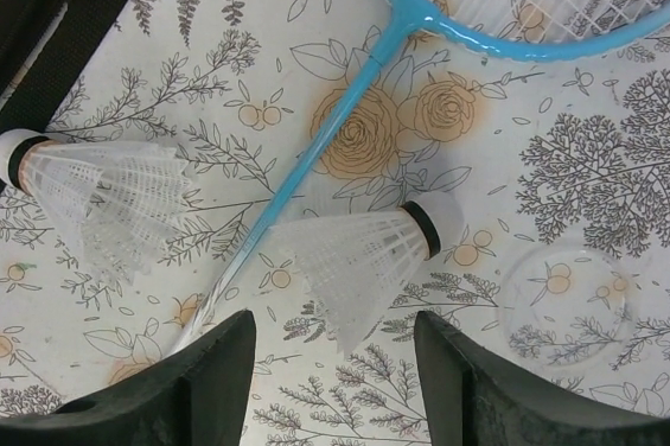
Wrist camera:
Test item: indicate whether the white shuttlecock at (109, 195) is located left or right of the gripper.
The answer is left.
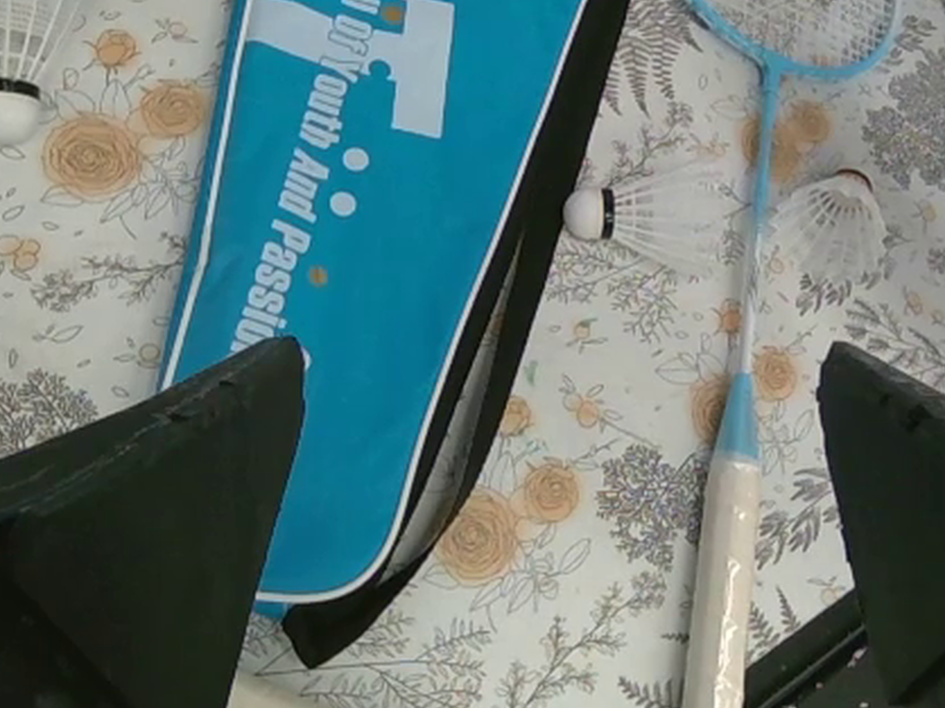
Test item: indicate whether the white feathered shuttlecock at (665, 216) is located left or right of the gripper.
The answer is right.
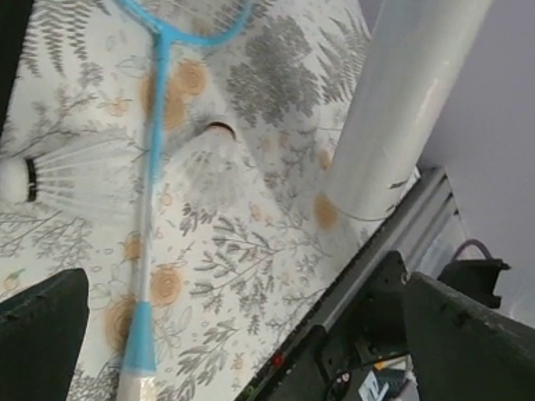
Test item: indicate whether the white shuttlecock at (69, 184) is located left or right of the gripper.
The answer is left.
